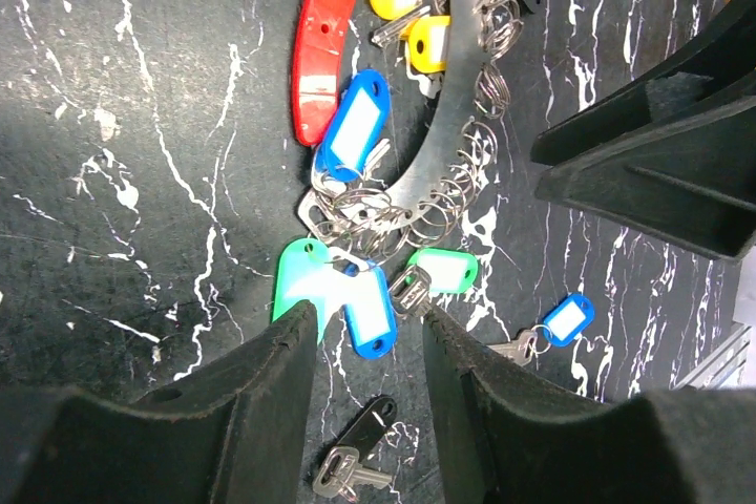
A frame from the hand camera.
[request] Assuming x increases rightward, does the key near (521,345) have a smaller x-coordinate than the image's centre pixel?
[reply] no
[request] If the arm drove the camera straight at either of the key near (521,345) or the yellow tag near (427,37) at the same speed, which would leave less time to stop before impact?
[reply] the yellow tag
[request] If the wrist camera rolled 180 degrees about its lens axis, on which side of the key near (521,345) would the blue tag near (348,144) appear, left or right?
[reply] right
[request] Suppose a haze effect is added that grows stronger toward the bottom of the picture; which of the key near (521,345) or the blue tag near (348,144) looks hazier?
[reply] the key
